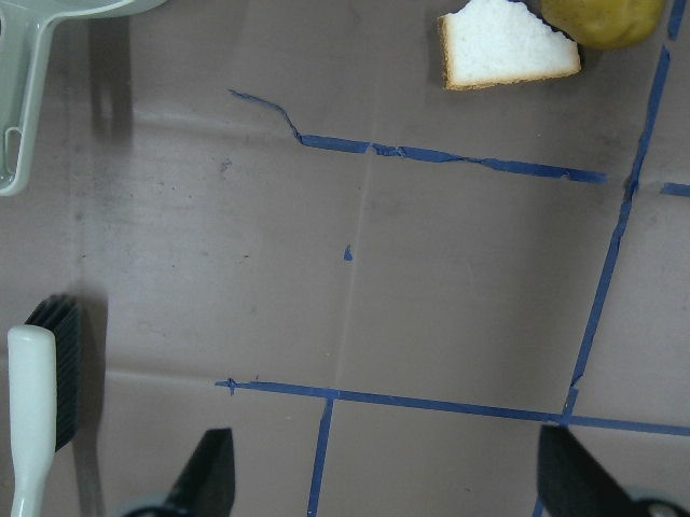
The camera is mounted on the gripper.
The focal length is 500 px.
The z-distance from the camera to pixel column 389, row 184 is 0.44 metres.
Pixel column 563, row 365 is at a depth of 0.49 metres.
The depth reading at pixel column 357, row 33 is 0.41 metres.
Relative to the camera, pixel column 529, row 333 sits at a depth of 0.48 metres.
